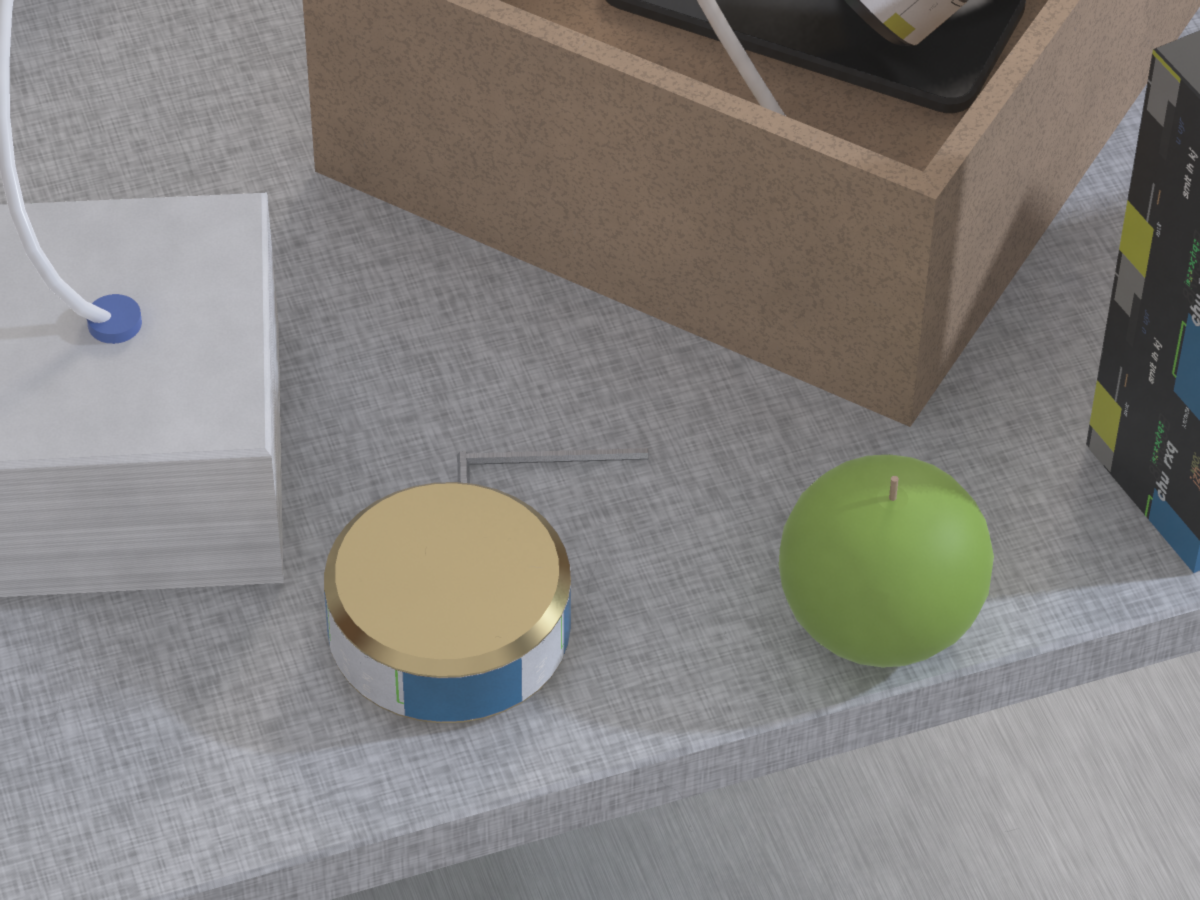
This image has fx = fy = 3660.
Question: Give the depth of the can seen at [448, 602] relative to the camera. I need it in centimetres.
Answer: 125

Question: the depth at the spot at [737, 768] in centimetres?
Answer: 127

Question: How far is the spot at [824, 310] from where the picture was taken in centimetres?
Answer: 133

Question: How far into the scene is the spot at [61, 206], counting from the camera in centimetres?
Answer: 131

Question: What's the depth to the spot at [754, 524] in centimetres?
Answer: 131

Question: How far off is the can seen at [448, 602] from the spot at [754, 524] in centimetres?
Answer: 13

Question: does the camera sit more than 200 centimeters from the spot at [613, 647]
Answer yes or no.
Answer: no

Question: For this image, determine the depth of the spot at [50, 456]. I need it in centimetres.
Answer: 124

